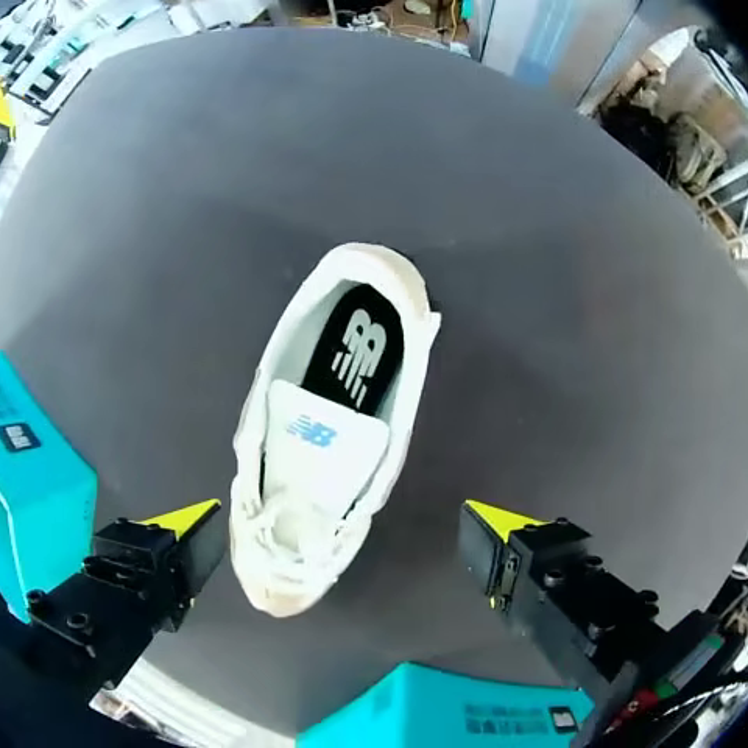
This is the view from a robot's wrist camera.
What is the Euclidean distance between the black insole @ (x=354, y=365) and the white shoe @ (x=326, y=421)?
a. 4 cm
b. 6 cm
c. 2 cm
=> b
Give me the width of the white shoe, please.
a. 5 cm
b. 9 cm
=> b
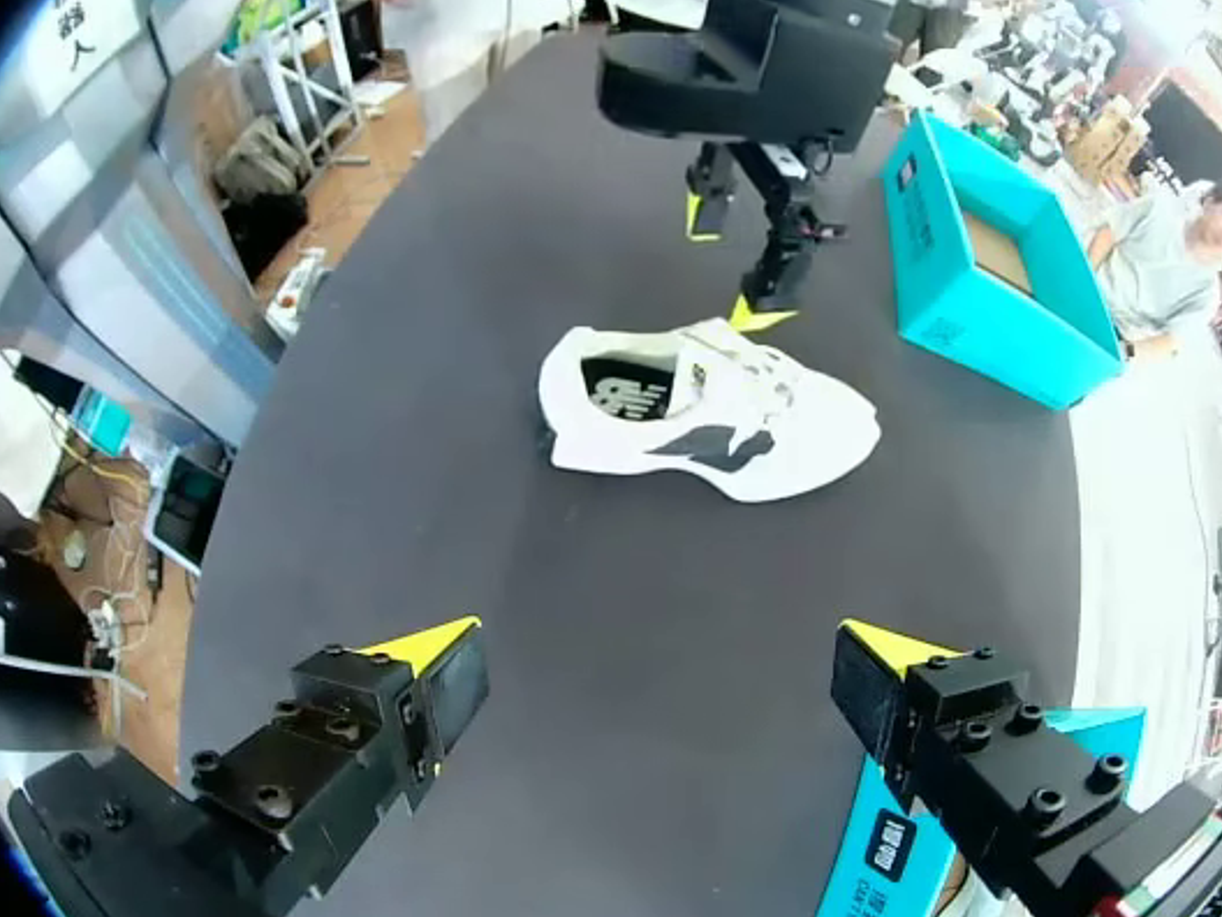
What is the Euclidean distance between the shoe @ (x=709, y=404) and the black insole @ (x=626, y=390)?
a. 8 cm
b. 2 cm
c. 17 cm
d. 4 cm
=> a
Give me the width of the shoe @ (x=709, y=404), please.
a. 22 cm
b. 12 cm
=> b
